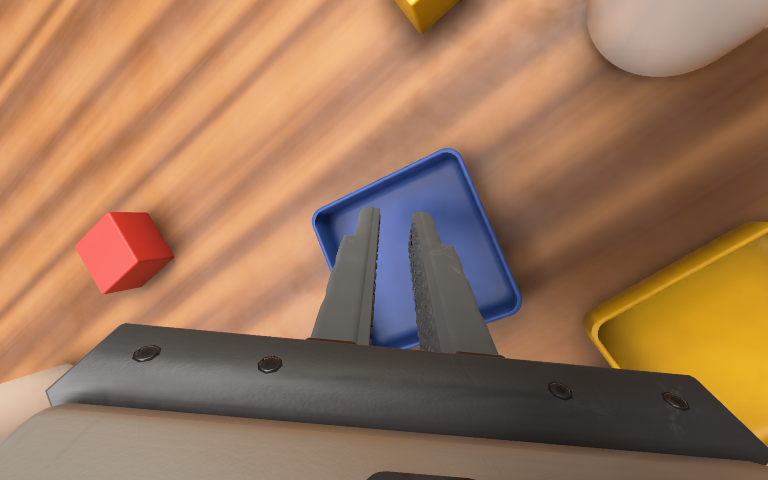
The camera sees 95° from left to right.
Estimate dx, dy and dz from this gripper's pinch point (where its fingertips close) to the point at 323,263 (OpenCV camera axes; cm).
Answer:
(-5.3, 2.5, 6.5)

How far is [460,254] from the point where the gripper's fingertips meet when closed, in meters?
0.06

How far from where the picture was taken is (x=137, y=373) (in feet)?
0.21

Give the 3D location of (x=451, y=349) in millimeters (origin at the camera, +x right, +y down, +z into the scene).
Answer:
(18, 30, 97)

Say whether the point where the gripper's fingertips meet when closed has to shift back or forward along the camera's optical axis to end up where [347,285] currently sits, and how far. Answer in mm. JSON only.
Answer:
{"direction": "back", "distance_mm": 88}

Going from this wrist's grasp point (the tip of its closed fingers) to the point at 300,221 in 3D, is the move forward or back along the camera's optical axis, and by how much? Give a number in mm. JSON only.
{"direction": "forward", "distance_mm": 69}

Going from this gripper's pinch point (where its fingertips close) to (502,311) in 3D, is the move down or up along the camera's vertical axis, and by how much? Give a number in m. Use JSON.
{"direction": "down", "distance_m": 0.051}

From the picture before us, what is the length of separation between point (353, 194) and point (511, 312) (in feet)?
0.41

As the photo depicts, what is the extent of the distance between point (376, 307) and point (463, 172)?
0.376 feet

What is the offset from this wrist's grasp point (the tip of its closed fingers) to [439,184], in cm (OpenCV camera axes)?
(3.2, -3.1, 3.4)

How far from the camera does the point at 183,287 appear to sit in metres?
0.31

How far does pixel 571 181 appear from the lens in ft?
0.73

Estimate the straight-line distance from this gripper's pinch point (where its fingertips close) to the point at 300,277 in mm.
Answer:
108

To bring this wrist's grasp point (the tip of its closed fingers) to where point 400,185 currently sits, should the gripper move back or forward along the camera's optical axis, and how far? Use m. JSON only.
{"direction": "forward", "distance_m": 0.041}

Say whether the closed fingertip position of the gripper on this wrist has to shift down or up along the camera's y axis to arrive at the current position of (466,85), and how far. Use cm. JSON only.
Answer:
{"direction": "up", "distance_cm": 9.7}

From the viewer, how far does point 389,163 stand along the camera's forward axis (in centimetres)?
25.4

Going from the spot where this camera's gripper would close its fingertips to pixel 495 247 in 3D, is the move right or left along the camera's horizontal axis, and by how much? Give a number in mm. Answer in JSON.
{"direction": "right", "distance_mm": 61}

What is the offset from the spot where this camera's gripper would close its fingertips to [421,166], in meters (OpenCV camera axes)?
(0.018, -0.041, 0.022)

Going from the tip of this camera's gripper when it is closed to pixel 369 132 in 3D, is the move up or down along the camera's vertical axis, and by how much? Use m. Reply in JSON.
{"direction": "up", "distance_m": 0.072}

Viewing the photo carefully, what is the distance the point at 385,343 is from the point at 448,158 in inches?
5.41
